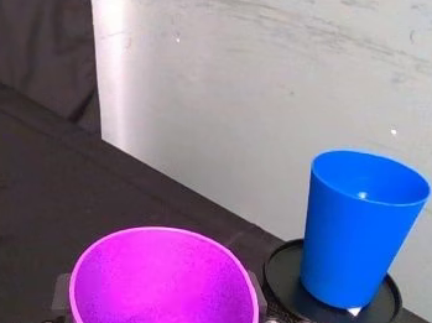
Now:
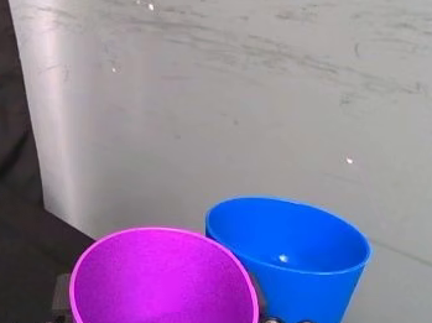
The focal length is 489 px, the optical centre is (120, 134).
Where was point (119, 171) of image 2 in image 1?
[173, 132]
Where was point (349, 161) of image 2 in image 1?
[393, 132]
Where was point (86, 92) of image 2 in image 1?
[148, 58]
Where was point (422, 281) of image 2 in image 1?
out of view
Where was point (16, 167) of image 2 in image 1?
[81, 123]
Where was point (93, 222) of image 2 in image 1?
hidden
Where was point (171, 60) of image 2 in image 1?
[236, 34]
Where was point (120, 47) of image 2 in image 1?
[187, 20]
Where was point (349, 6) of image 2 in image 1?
out of view
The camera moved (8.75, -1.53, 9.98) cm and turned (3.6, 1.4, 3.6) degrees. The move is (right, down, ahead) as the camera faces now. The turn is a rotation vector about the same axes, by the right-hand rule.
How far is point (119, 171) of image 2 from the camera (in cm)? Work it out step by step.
Match in image 1: (173, 132)
Lens distortion: small
Corrected for the turn = (173, 132) rotated by (-3.6, -1.4, -3.6) degrees = (162, 160)
Parallax in x = 162 − 119 = 43 px
Pixels from centre = 162 − 120 = 42 px
Depth = (focal length × move right − pixels from centre × move ahead) ÷ parallax = (489 × 8.75 − 42 × 9.98) ÷ 43 = (4278.75 − 419.16) ÷ 43 = 3859.59 ÷ 43 = 89.8 cm
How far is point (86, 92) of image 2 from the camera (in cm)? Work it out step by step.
Match in image 1: (148, 58)
Lens distortion: small
Corrected for the turn = (148, 58) rotated by (-3.6, -1.4, -3.6) degrees = (132, 88)
Parallax in x = 132 − 86 = 46 px
Pixels from centre = 132 − 120 = 12 px
Depth = (focal length × move right − pixels from centre × move ahead) ÷ parallax = (489 × 8.75 − 12 × 9.98) ÷ 46 = (4278.75 − 119.76) ÷ 46 = 4158.99 ÷ 46 = 90.4 cm
